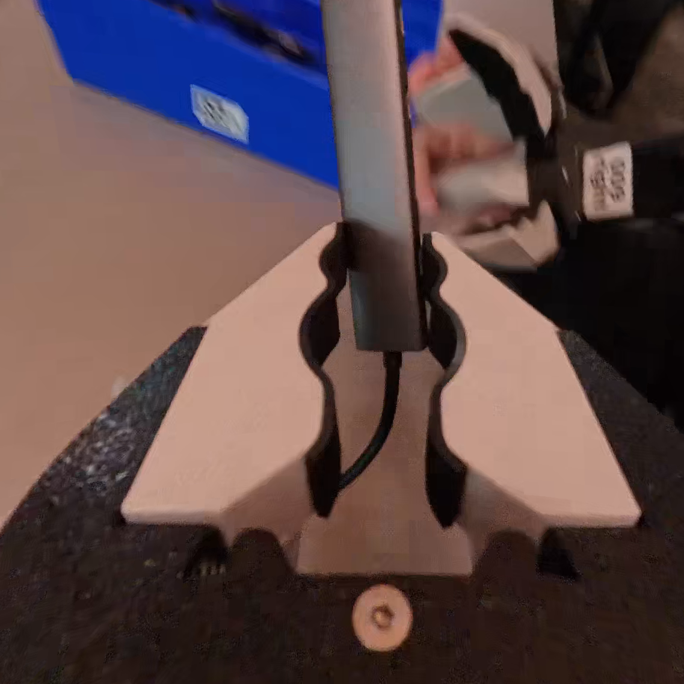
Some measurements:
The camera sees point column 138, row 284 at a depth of 34.0 centimetres.
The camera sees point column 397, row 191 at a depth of 12.6 centimetres.
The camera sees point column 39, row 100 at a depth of 38.4 centimetres.
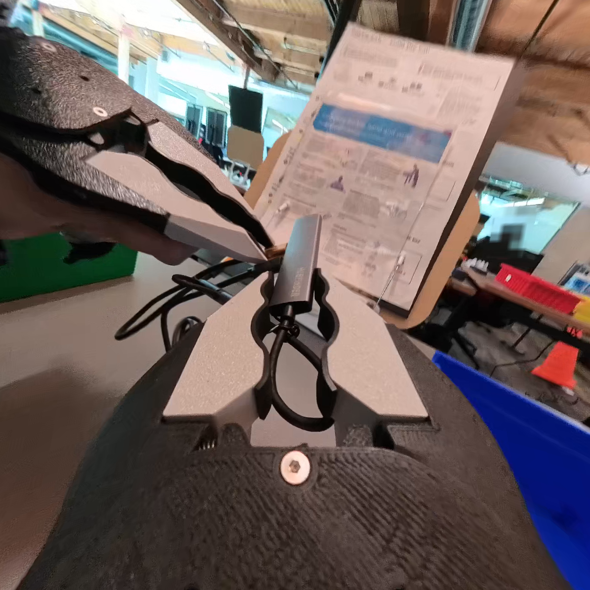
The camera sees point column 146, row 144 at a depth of 14.6 centimetres.
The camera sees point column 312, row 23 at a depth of 467.7 centimetres.
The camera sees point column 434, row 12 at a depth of 269.9 centimetres.
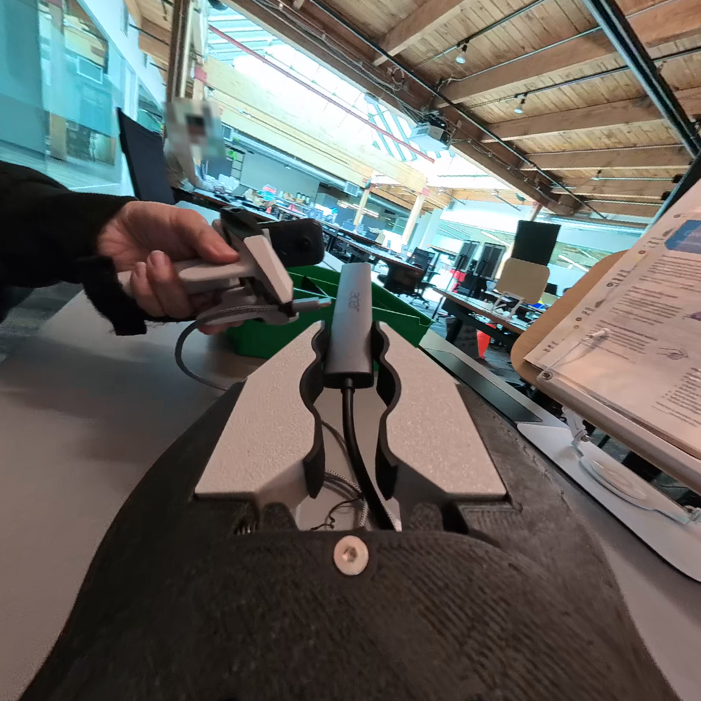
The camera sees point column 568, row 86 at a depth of 383.9 centimetres.
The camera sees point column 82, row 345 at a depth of 28.2 centimetres.
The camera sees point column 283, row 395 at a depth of 8.8 centimetres.
